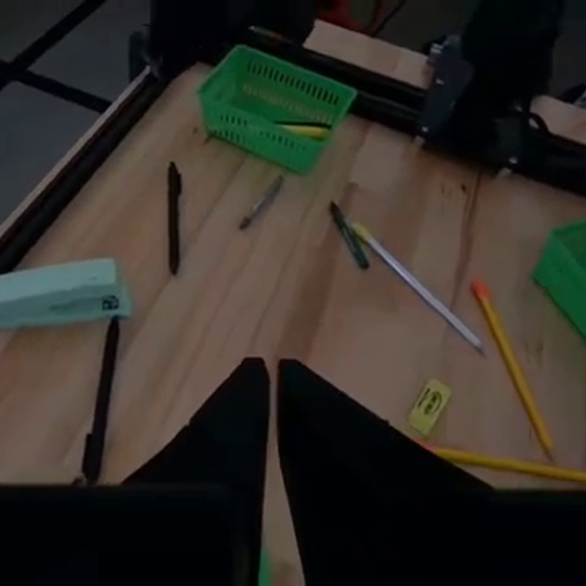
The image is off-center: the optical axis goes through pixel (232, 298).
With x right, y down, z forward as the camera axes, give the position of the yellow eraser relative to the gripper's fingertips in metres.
(0.162, 0.069, 0.340)
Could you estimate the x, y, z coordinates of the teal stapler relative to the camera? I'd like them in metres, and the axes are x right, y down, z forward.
(-0.126, -0.005, 0.422)
